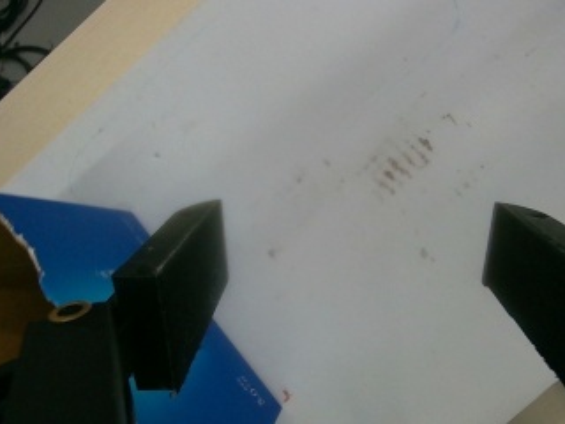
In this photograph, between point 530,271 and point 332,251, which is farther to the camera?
point 332,251

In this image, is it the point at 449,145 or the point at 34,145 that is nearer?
the point at 449,145

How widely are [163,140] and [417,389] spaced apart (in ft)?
1.132

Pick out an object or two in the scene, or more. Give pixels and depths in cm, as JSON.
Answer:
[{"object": "blue box", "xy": [87, 242], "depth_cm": 30.2}, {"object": "white sheet", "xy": [436, 98], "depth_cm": 35.2}]

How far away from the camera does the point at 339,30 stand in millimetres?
375

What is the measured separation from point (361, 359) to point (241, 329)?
4.62 inches

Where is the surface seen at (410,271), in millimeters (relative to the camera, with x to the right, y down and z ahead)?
(119, 55, 347)

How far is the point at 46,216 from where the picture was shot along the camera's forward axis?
286 millimetres

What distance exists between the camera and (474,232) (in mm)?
338

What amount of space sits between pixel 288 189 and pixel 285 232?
0.041 meters

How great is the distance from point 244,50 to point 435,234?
10.32 inches

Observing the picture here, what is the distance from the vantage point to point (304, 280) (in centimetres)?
36.5

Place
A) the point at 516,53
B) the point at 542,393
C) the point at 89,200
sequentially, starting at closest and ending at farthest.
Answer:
the point at 542,393 → the point at 516,53 → the point at 89,200

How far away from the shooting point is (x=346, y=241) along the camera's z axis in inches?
14.16

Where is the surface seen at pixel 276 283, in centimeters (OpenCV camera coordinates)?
(-0.5, 6.9, 37.0)

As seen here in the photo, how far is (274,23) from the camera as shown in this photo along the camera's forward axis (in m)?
0.389

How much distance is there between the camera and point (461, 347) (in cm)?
33.3

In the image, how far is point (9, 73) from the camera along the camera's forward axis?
1.342 meters
